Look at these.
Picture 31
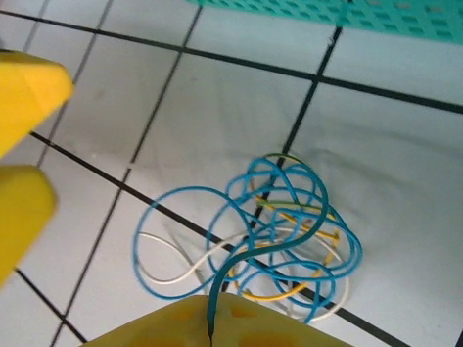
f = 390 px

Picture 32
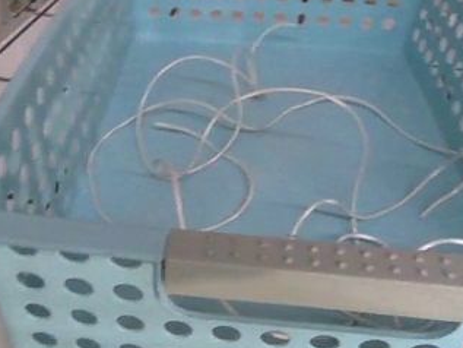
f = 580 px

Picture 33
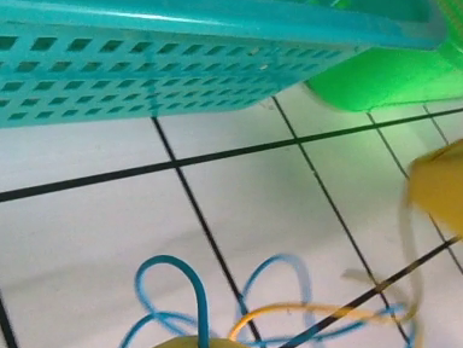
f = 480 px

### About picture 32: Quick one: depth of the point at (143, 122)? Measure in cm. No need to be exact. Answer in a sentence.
It's roughly 32 cm from the lens.

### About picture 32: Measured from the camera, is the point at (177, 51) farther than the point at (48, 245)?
Yes

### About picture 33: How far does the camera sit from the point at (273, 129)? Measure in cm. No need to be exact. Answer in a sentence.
It's roughly 29 cm from the lens.

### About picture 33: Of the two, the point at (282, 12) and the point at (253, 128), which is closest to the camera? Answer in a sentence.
The closer one is the point at (282, 12).

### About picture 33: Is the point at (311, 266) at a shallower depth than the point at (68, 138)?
No

